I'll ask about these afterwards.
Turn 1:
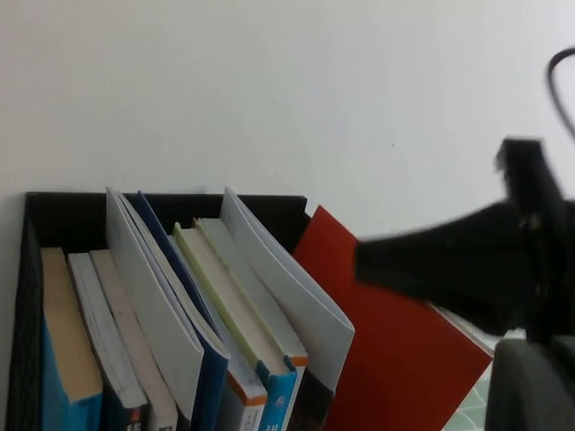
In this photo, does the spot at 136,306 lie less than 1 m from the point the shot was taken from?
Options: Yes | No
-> Yes
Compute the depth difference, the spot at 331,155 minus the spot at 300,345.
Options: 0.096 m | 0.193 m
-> 0.193 m
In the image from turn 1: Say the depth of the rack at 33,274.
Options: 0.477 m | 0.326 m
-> 0.477 m
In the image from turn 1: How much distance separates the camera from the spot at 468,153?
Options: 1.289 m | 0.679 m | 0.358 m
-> 0.679 m
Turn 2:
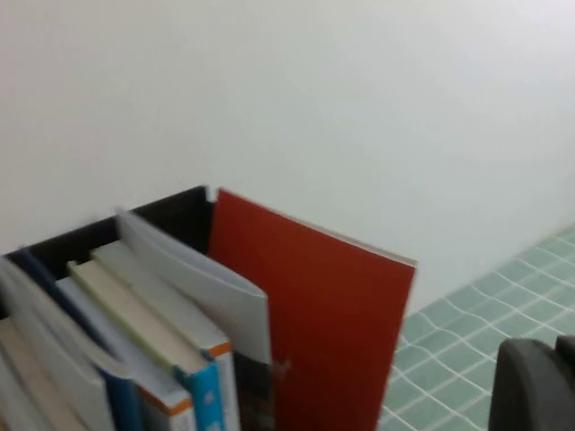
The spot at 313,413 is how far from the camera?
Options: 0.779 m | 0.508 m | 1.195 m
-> 0.508 m
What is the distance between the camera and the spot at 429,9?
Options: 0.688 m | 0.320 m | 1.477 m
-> 0.688 m
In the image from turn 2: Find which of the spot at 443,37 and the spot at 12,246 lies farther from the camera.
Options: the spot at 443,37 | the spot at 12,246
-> the spot at 443,37
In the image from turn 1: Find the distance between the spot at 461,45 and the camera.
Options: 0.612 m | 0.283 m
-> 0.612 m
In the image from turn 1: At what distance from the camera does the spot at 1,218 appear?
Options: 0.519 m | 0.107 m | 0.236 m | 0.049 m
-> 0.519 m
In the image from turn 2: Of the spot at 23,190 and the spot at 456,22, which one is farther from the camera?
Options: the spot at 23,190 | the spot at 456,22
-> the spot at 456,22
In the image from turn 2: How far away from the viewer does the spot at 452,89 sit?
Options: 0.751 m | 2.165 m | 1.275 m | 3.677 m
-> 0.751 m
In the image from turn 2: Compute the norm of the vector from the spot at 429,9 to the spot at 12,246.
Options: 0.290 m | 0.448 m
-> 0.448 m
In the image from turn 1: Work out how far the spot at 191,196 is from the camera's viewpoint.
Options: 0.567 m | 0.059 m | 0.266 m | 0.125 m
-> 0.567 m
